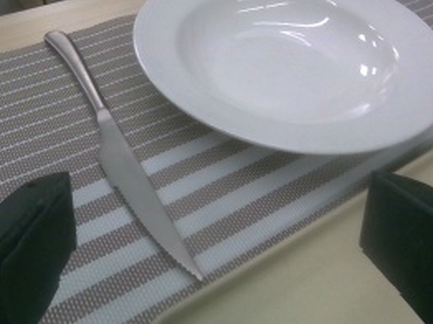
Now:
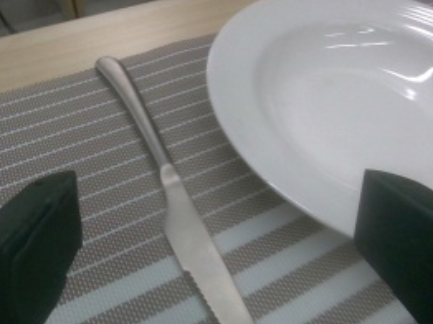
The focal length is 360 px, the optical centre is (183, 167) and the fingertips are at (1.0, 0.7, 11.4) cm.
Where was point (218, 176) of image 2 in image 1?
[149, 117]
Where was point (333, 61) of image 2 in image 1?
[244, 22]
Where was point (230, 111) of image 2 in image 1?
[156, 66]
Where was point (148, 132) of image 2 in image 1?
[88, 87]
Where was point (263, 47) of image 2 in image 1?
[184, 12]
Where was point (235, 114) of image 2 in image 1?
[161, 68]
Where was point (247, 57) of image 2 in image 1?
[169, 19]
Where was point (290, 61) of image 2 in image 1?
[209, 25]
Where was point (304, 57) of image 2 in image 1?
[221, 20]
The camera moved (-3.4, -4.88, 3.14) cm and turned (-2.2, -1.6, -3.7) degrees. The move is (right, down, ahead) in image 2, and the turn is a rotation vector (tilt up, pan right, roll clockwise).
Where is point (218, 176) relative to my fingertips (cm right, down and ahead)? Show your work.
Same point in image 1: (149, 117)
Lens distortion: small
Without the rotation = (149, 117) rotated by (2.2, 1.6, 3.7) degrees = (163, 101)
Parallax in y = 101 − 176 = -75 px
Pixels from centre = 101 − 167 = -66 px
Depth = (focal length × move down − pixels from centre × move ahead) / parallax = (360 × (-4.88) − (-66) × 3.14) / (-75) = (-1756.8 − (-207.24)) / (-75) = -1549.56 / (-75) = 20.7 cm
Right of the camera = (x − centre x) × depth / focal length = (218 − 183) × 20.7 / 360 = 2.0 cm
Down from the camera = (y − centre y) × depth / focal length = (176 − 167) × 20.7 / 360 = 0.5 cm
From the fingertips = (right, down, depth) − fingertips = (2.0, 0.5, 20.7) − (1.0, 0.7, 11.4) = (1.0, -0.2, 9.3) cm
Would closing now pinch that exact spot? no
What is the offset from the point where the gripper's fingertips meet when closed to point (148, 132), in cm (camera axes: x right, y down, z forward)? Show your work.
Same point in image 1: (88, 87)
Lens distortion: small
Without the rotation = (88, 87) rotated by (2.2, 1.6, 3.7) degrees = (104, 67)
Parallax in y = 67 − 132 = -65 px
Pixels from centre = 67 − 167 = -100 px
Depth = (focal length × move down − pixels from centre × move ahead) / parallax = (360 × (-4.88) − (-100) × 3.14) / (-65) = (-1756.8 − (-314)) / (-65) = -1442.8 / (-65) = 22.2 cm
Right of the camera = (x − centre x) × depth / focal length = (148 − 183) × 22.2 / 360 = -2.2 cm
Down from the camera = (y − centre y) × depth / focal length = (132 − 167) × 22.2 / 360 = -2.2 cm
From the fingertips = (right, down, depth) − fingertips = (-2.2, -2.2, 22.2) − (1.0, 0.7, 11.4) = (-3.2, -2.9, 10.8) cm
Would closing now pinch that exact spot? no
